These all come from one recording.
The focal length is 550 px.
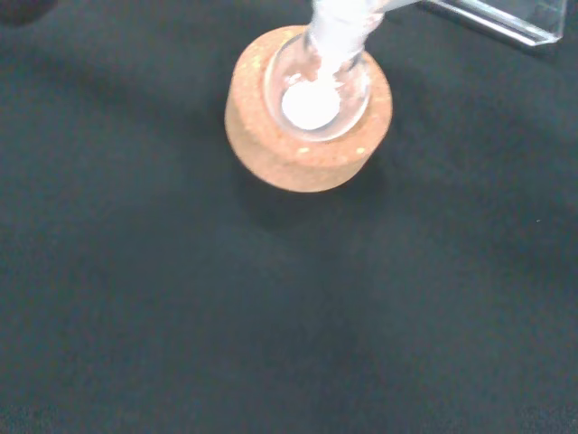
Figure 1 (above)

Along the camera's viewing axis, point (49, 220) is 24 centimeters out.
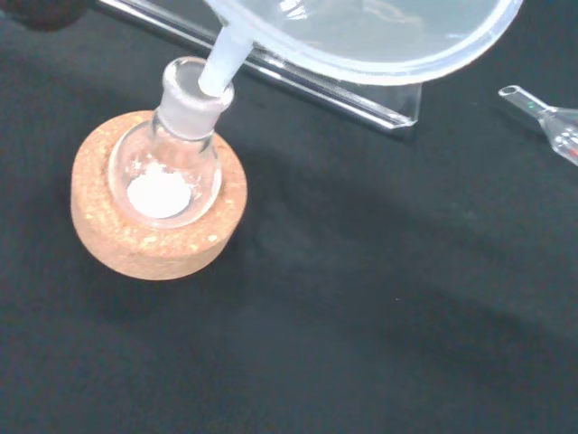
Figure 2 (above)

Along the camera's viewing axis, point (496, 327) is 32 centimeters out.
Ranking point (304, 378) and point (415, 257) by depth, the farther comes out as point (415, 257).
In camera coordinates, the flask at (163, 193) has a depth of 25 centimeters.
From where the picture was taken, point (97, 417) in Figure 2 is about 23 centimeters away.
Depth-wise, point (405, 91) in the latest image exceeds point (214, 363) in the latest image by 13 centimeters.
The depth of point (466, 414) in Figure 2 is 29 centimeters.
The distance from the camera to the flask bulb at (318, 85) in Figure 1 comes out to 25 centimeters.
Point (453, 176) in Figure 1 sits 30 centimeters from the camera.
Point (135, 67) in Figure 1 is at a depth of 28 centimeters.
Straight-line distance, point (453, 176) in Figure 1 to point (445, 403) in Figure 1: 12 centimeters.
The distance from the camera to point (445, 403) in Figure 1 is 25 centimeters.
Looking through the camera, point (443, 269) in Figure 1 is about 28 centimeters away.
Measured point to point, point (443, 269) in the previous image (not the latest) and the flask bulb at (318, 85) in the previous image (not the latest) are 11 centimeters apart.
